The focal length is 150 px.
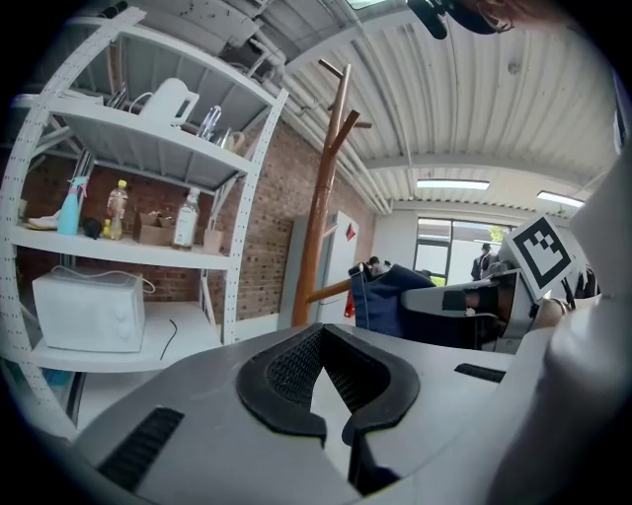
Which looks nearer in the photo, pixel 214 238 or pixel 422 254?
pixel 214 238

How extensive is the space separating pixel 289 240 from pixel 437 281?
143.66 inches

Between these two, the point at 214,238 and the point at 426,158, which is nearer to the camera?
the point at 214,238

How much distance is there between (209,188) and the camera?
86.2 cm

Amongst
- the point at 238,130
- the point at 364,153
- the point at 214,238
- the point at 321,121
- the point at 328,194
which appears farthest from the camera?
the point at 364,153

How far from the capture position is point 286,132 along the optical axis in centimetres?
139.2

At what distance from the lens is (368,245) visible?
378.3cm

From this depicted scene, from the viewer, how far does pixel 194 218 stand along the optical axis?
467 mm

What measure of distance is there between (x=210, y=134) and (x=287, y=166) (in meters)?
1.127

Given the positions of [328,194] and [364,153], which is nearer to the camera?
[328,194]

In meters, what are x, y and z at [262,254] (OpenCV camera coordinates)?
(-0.548, 0.027, 1.398)

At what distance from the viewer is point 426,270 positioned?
3.159m

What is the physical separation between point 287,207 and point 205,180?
904 mm

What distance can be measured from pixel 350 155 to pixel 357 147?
0.339 metres

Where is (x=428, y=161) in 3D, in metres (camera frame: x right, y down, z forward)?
(1.607, -1.342, 1.707)

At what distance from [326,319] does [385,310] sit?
1.273 metres

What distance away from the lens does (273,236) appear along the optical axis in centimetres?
147.8

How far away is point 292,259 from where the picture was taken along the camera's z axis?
1.510 m

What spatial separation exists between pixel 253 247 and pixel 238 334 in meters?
0.868

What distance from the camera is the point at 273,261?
4.958ft

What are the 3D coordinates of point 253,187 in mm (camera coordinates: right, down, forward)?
(-283, -279, 588)

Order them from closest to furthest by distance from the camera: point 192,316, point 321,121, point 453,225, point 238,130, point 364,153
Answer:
1. point 192,316
2. point 238,130
3. point 321,121
4. point 364,153
5. point 453,225

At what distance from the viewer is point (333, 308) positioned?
139.7 centimetres
